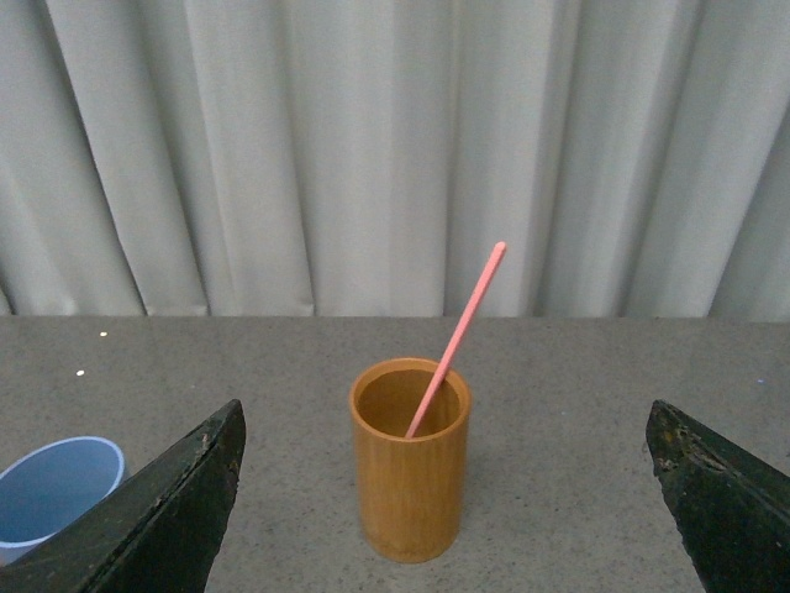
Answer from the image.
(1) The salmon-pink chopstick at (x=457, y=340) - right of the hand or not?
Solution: yes
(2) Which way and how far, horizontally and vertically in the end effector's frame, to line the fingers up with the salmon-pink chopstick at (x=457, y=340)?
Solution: right 3 centimetres and down 12 centimetres
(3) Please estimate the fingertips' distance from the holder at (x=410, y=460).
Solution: 21 centimetres
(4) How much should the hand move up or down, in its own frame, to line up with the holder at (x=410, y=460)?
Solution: down 16 centimetres
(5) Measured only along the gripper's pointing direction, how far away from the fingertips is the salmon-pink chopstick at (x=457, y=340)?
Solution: 20 centimetres
